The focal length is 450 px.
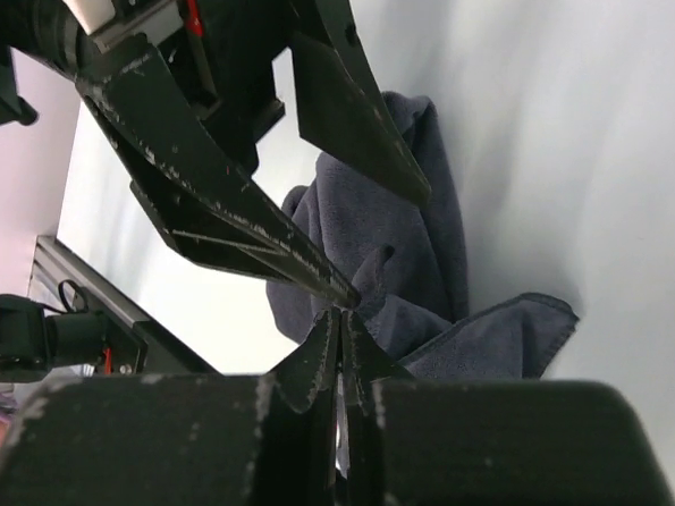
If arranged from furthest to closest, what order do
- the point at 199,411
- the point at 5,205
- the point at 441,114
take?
the point at 5,205, the point at 441,114, the point at 199,411

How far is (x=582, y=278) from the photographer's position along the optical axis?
24.0 cm

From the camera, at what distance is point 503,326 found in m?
0.250

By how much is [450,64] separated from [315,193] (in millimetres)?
127

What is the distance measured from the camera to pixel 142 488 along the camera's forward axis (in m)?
0.036

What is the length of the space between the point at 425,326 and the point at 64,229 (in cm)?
66.6

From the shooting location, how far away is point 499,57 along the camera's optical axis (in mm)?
271

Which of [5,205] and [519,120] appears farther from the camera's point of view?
[5,205]

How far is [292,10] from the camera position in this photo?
181 mm

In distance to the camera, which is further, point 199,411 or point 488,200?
point 488,200

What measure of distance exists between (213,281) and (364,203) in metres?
0.221

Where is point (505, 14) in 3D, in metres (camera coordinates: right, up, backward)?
(0.105, 0.150, -0.269)

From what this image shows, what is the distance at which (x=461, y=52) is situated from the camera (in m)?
0.287

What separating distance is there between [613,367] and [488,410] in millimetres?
238

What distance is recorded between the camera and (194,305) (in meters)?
0.469

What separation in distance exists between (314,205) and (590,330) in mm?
190

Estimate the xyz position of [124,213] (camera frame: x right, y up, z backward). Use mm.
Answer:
(-283, 52, -573)

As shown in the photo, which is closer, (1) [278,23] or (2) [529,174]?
(1) [278,23]

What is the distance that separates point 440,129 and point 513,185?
64 millimetres

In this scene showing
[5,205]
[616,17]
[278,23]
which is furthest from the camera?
[5,205]

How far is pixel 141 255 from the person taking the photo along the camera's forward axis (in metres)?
0.543

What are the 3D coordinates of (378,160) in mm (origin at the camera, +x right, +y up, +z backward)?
(19, 45, -210)

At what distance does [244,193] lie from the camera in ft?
0.521
